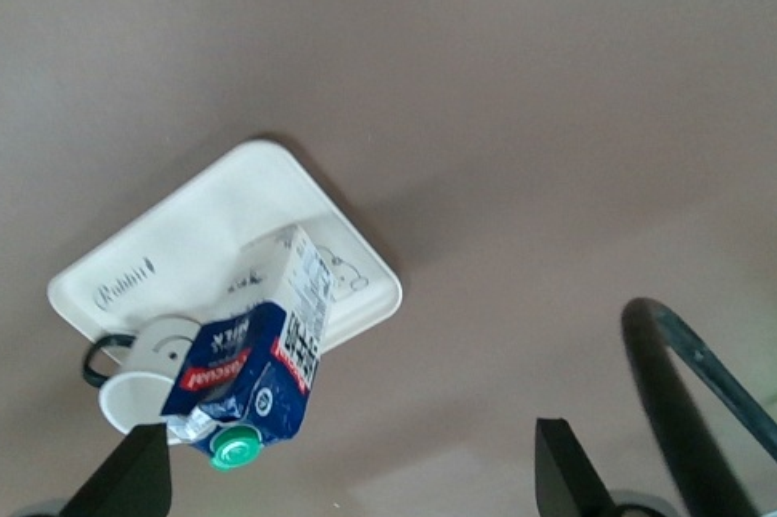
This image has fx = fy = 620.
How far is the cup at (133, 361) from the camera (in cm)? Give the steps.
Real size ≈ 9.4 cm
Edge pixels: (110, 421), (149, 324)
Size in pixels = sqrt((149 - 110)^2 + (421 - 324)^2) = 105 px
Distance from the camera = focal length * real size / size in pixels = 620 * 9.4 / 105 = 55.5 cm
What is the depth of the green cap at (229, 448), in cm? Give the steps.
Real size ≈ 3.5 cm
Edge pixels: (212, 454), (260, 438)
Size in pixels = sqrt((260 - 212)^2 + (454 - 438)^2) = 51 px
Distance from the camera = focal length * real size / size in pixels = 620 * 3.5 / 51 = 42.5 cm
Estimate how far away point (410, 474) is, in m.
0.75
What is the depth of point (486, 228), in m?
0.57
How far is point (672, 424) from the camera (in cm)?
11.2
